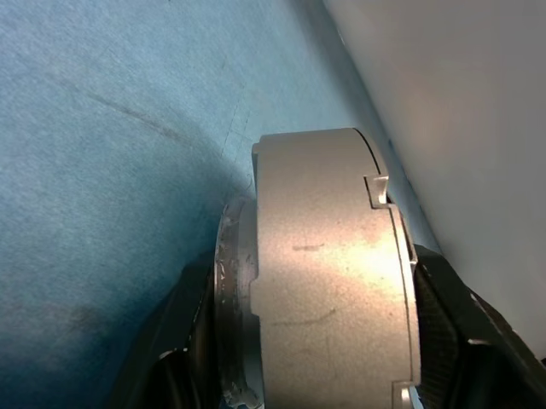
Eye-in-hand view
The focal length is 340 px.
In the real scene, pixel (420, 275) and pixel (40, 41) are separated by 4.3 inches, point to point.
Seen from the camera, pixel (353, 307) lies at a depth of 2.5 inches.
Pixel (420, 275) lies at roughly 2.9 inches from the camera.
